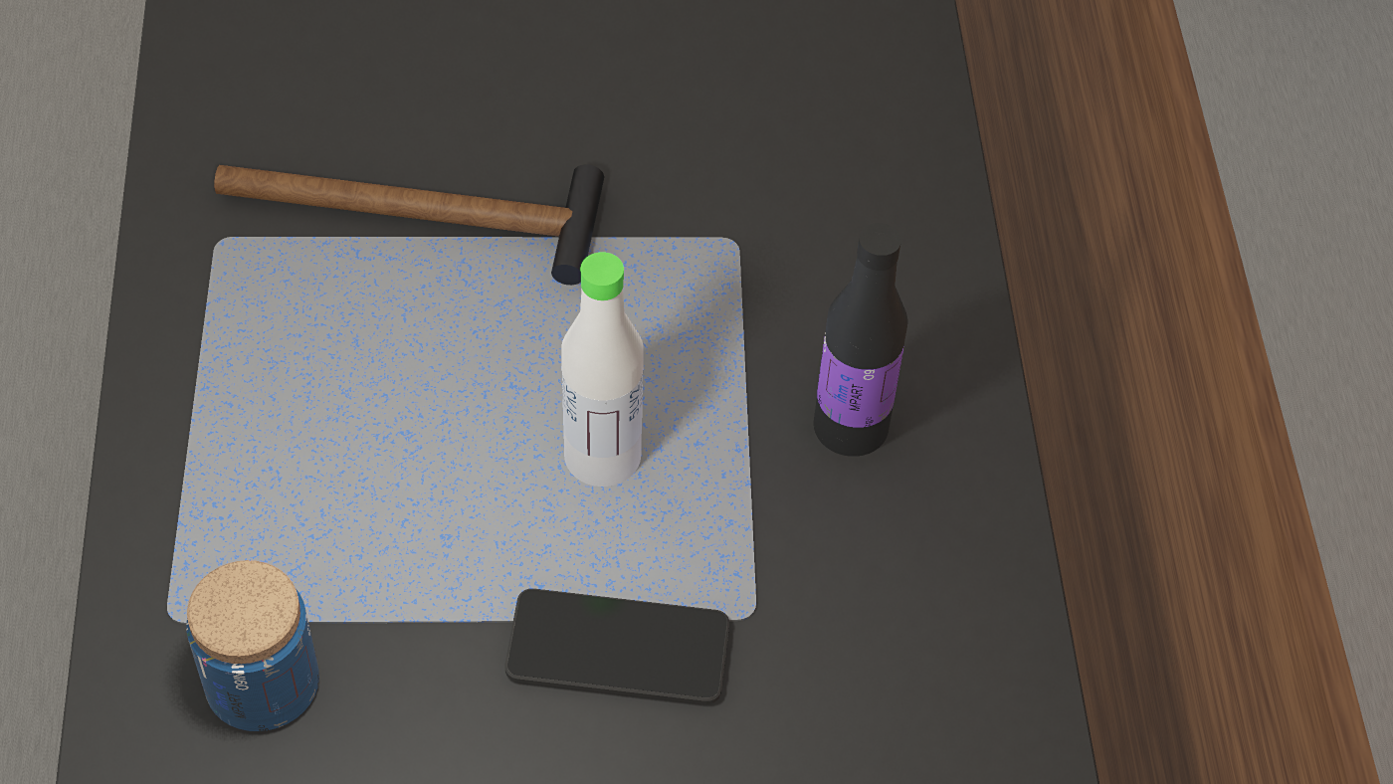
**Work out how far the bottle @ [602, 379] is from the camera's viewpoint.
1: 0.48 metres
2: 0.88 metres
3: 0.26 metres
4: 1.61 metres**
4

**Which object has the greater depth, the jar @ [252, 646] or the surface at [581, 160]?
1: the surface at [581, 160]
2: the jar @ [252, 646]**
1

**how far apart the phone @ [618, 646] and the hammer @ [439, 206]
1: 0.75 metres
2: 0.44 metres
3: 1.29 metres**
2

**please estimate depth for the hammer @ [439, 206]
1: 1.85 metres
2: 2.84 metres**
1

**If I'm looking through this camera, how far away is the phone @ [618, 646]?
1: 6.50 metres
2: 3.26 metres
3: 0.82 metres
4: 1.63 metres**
4

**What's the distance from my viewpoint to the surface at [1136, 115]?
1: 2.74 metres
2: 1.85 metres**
2

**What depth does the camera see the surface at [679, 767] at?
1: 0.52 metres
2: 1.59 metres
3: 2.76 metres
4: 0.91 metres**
2

